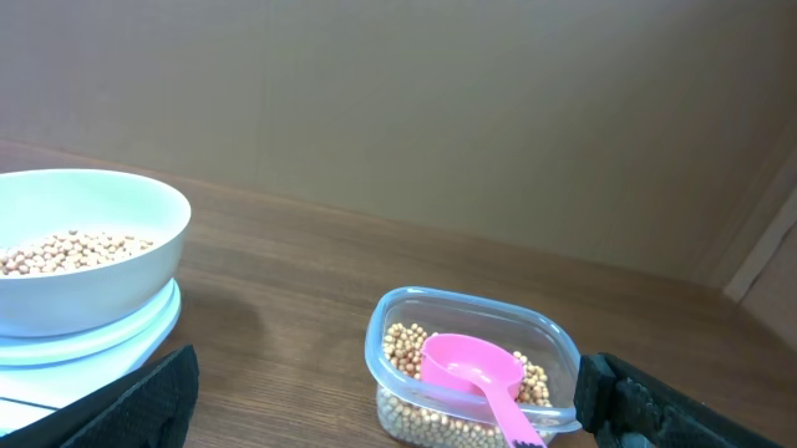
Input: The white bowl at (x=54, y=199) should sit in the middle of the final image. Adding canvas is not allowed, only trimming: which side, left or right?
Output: right
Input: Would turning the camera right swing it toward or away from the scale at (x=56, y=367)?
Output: away from
